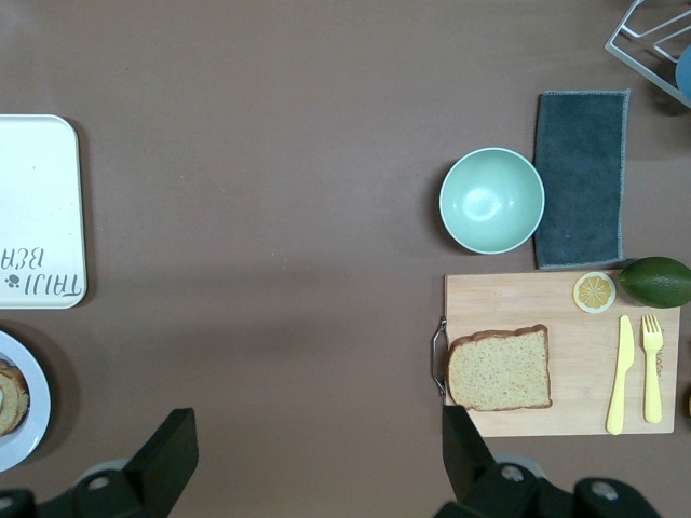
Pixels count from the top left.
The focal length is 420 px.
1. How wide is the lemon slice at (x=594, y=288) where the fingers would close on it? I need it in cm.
5.9cm
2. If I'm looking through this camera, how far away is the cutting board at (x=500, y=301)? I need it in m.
0.581m
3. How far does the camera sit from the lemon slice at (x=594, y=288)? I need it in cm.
57.6cm
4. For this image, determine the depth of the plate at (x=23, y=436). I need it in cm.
57.6cm
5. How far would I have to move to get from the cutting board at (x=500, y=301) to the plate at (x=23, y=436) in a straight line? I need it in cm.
69.0cm
